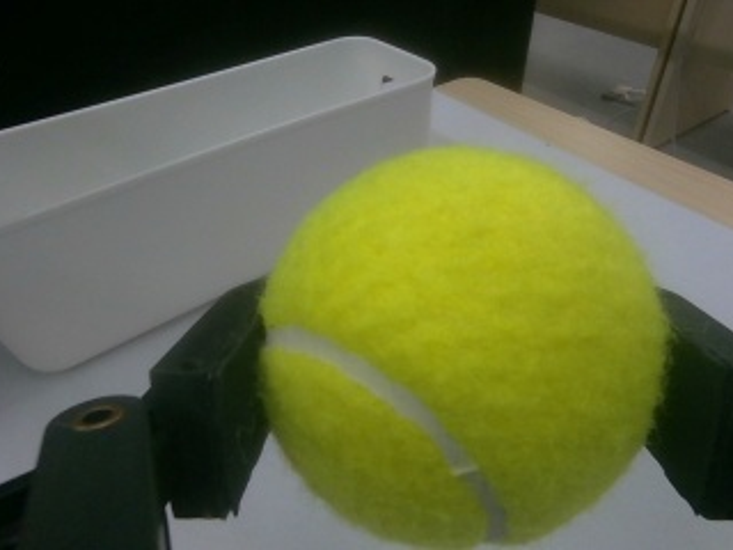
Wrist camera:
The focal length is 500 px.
- pixel (x=463, y=409) distance to camera: 5.9 centimeters.
- pixel (x=207, y=404) depth from viewpoint: 6.6 centimeters.
- range pixel (x=207, y=404) to pixel (x=76, y=92): 106.3 centimeters.
- depth to pixel (x=58, y=166): 29.4 centimeters.
- camera range to pixel (x=608, y=370): 6.4 centimeters.
- spatial distance pixel (x=660, y=425) to pixel (x=108, y=177): 31.9 centimeters.
